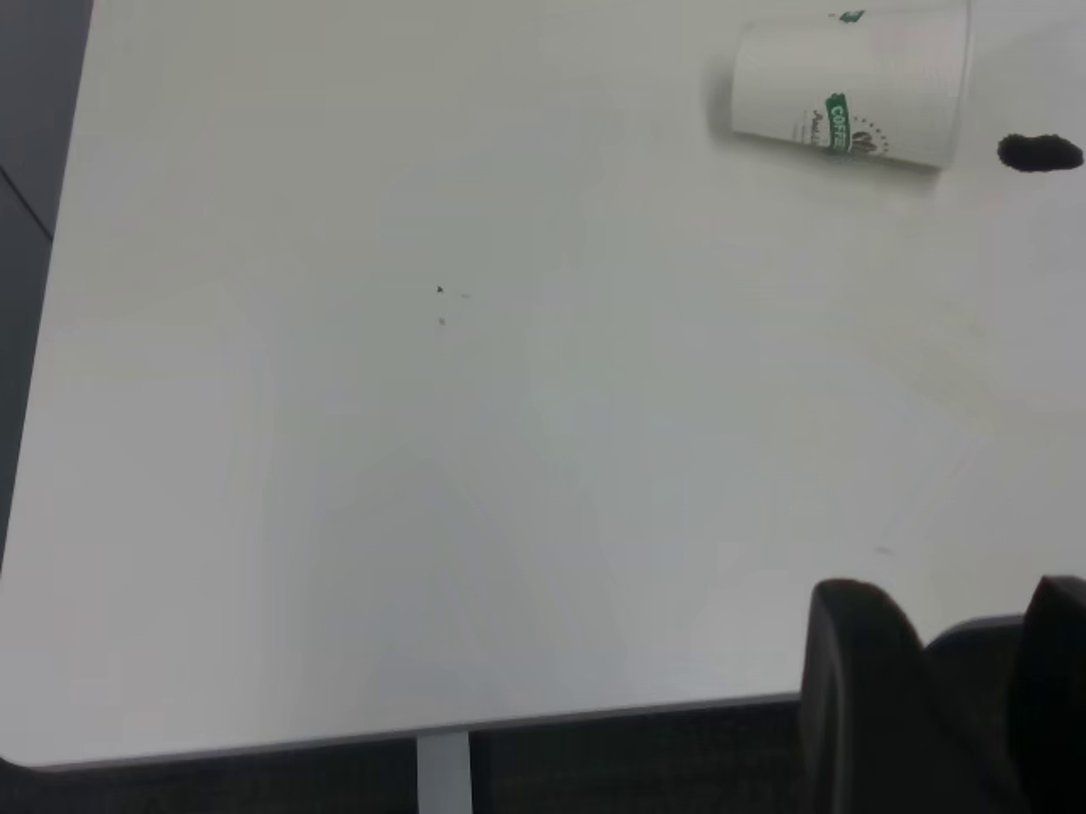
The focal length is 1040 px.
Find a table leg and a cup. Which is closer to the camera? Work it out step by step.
Table leg: at (445, 772), depth ~ 116.2 cm
Cup: at (850, 89), depth ~ 55.0 cm
Compare the depths: 55.0 < 116.2
Closer to the camera: cup
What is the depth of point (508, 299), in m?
0.561
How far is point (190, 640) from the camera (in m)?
0.484
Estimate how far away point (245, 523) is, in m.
0.510
